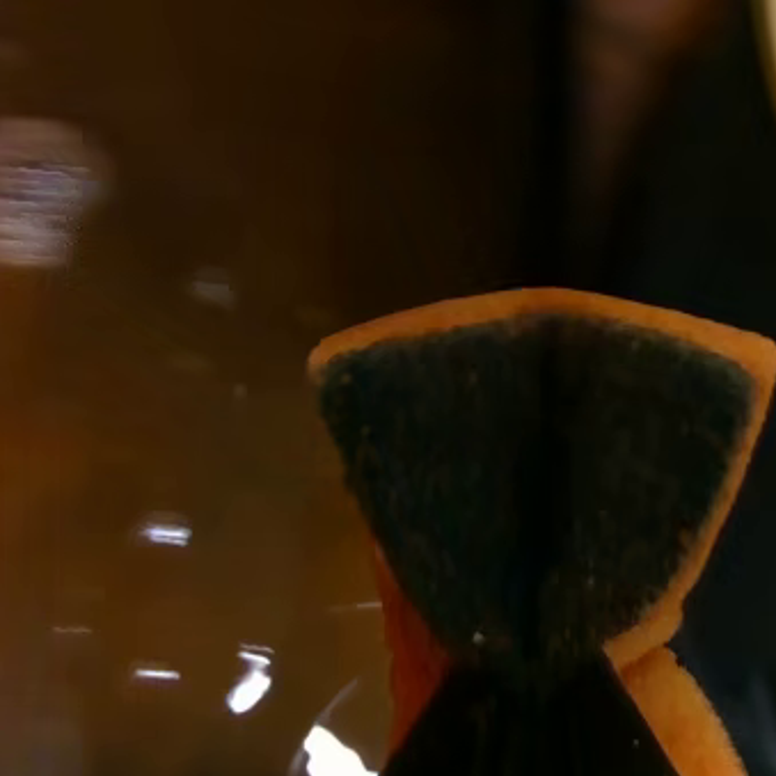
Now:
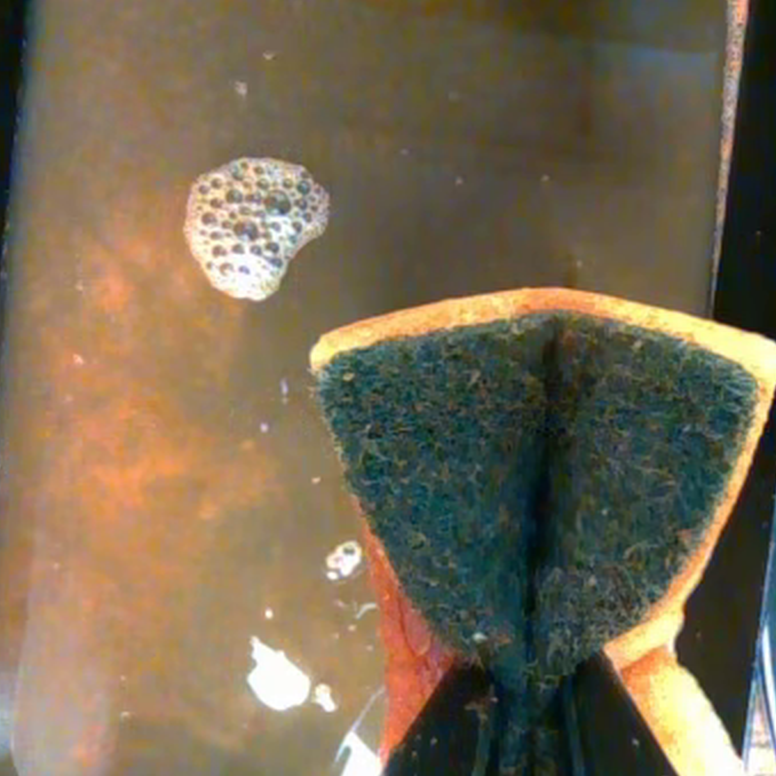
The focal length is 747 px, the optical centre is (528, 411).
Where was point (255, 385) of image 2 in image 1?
[49, 357]
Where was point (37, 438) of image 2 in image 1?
out of view
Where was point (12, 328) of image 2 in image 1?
out of view
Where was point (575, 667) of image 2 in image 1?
on the gripper
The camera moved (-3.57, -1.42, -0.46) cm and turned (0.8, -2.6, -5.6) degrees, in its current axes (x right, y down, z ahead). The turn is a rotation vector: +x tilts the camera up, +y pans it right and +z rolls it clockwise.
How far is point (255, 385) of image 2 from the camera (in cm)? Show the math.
Match in image 1: (49, 357)
Lens distortion: small
Without the rotation = (49, 357) rotated by (-0.8, 2.6, 5.6) degrees = (103, 325)
Parallax in x = 103 − 255 = -152 px
Pixels from centre = 103 − 528 = -425 px
Depth = (focal length × move right − pixels from centre × move ahead) ÷ parallax = (747 × (-3.57) − (-425) × (-0.46)) ÷ (-152) = (-2666.79 − 195.5) ÷ (-152) = -2862.29 ÷ (-152) = 18.8 cm
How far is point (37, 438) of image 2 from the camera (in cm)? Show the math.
Match in image 1: out of view, so can't triangulate
Estimated depth ≈ 17.7 cm
